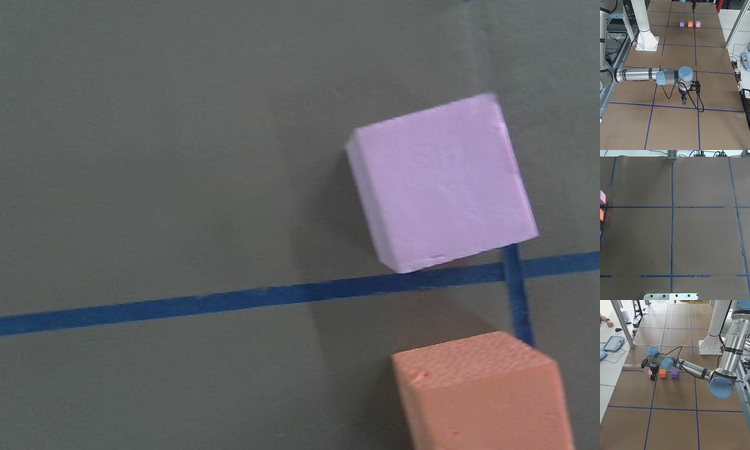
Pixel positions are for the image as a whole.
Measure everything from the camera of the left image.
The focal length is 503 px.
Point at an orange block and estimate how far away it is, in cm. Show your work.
Location: (482, 391)
Edges: (406, 415), (562, 385)
Apparent size = √((562 − 406)² + (415 − 385)²) = 159 px
True size ≈ 6.8 cm
Depth = focal length × true size ÷ apparent size = 503 × 6.8 ÷ 159 = 21.5 cm
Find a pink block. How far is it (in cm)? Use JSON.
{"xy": [440, 194], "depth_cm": 20.5}
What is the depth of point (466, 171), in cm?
20.5
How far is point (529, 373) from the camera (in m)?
0.201
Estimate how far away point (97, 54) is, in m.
0.266
